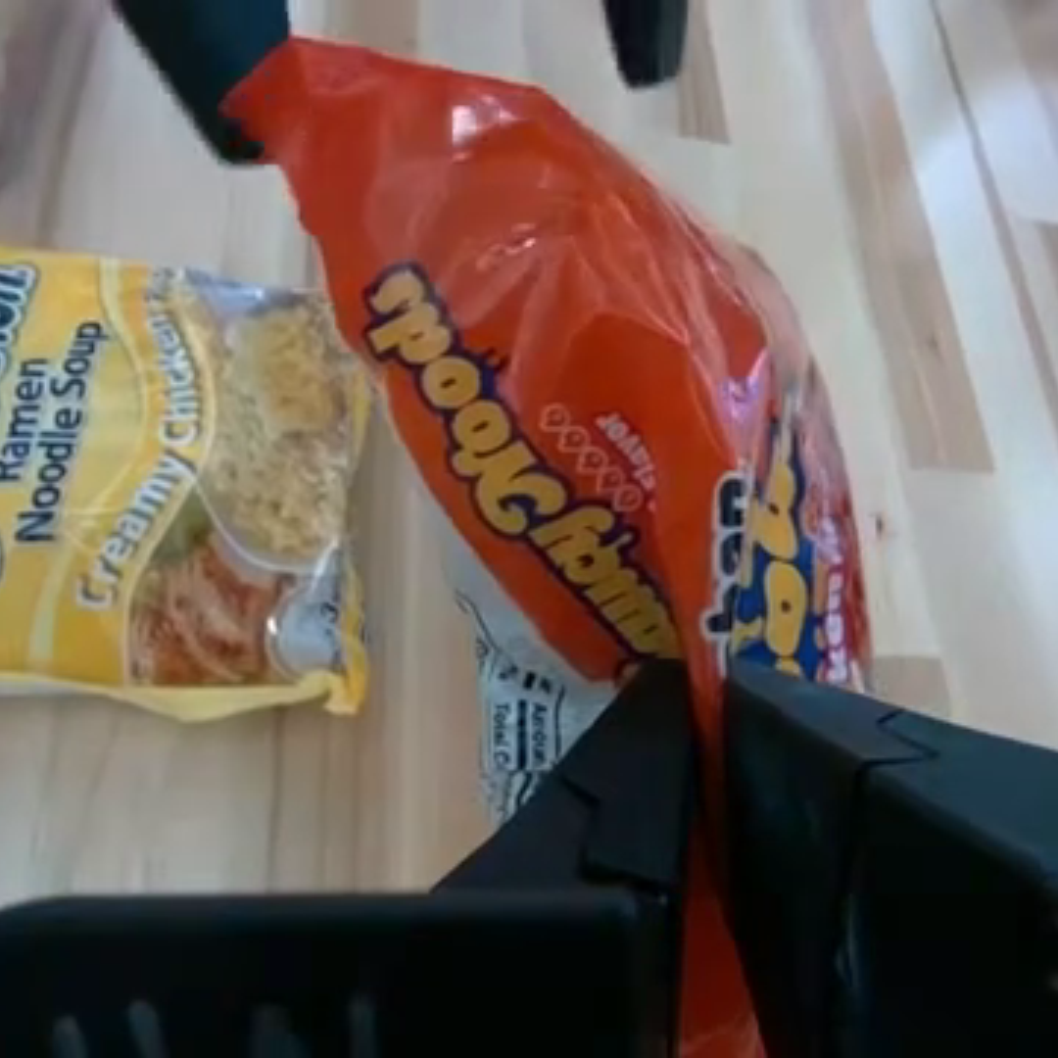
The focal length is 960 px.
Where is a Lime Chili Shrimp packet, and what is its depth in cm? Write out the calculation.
Location: (577, 336)
Endpoints: (457, 75), (716, 750)
Span in pixels = √((716 − 457)² + (750 − 75)²) = 723 px
True span ≈ 7.3 cm
Depth = focal length × true span ÷ span in pixels = 960 × 7.3 ÷ 723 = 9.7 cm
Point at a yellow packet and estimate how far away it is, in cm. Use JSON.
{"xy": [119, 556], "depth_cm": 22.5}
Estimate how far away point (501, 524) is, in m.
0.104
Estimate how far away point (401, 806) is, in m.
0.256
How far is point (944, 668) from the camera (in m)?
0.326
